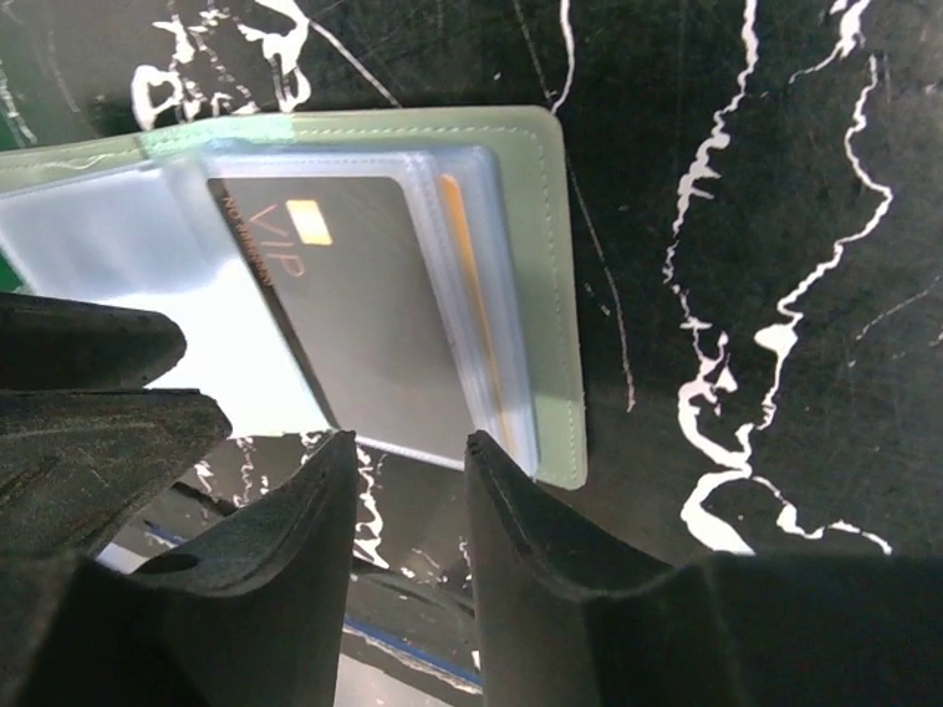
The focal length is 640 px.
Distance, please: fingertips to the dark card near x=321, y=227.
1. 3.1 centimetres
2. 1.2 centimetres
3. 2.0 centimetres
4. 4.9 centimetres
4
